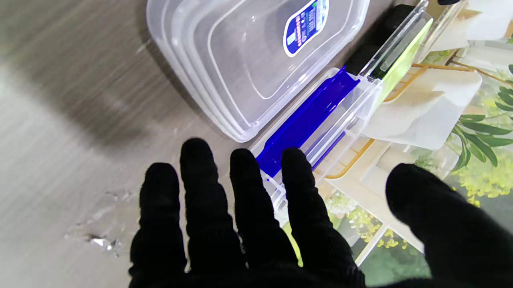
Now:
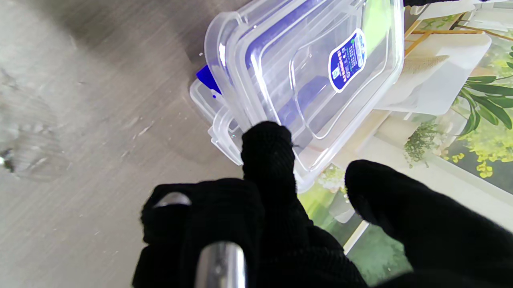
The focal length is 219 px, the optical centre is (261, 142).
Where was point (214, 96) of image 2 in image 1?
hidden
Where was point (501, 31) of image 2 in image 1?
[490, 70]
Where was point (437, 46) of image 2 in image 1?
[433, 81]
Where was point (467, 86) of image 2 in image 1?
[459, 123]
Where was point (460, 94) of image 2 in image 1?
[453, 131]
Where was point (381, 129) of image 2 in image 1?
[382, 160]
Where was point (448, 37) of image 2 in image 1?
[444, 72]
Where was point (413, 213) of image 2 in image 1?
on the gripper
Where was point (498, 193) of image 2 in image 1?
hidden
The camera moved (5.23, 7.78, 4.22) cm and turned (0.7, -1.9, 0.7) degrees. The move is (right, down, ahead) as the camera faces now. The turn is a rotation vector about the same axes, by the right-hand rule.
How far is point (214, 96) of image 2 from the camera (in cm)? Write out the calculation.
Same point in image 1: hidden, so can't triangulate
Depth ≈ 24.2 cm
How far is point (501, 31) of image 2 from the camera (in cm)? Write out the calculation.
Same point in image 1: (490, 70)
Lens distortion: too large to triangulate
Depth ≈ 51.6 cm
